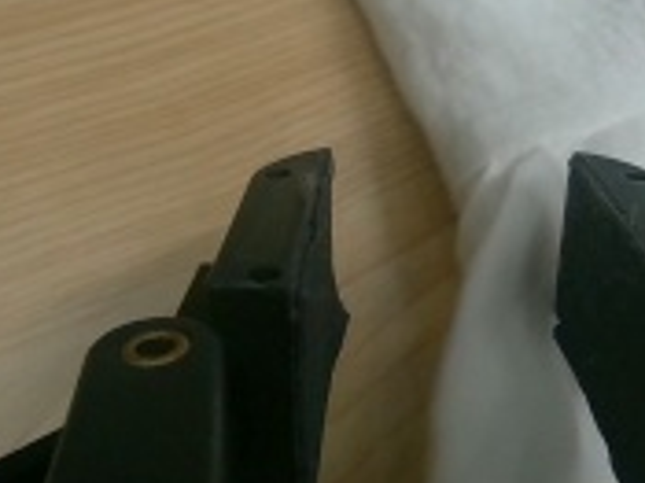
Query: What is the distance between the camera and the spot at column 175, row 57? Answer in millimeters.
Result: It's 157 millimeters away.
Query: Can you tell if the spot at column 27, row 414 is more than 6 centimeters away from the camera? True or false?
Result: True.
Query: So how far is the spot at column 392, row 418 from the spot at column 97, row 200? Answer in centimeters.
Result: About 6.4 centimeters, straight-line.
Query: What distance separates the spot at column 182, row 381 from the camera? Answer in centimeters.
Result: Estimated at 6.9 centimeters.
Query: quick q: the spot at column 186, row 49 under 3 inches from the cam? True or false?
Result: False.
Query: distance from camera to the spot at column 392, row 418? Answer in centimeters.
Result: 11.6 centimeters.
